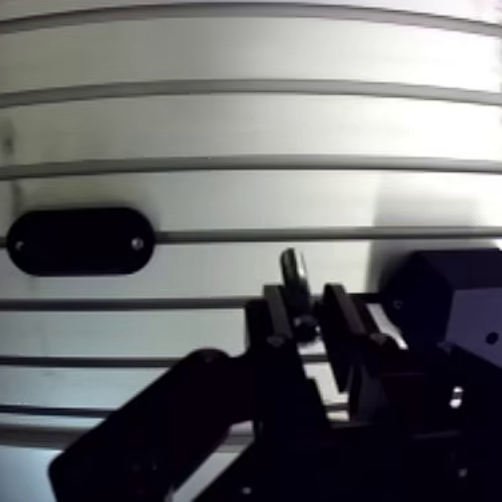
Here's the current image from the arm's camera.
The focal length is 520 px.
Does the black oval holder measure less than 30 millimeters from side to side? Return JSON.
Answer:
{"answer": false}
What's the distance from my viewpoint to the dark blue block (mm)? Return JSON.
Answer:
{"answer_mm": 291}
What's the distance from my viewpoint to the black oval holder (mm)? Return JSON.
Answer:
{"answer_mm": 329}
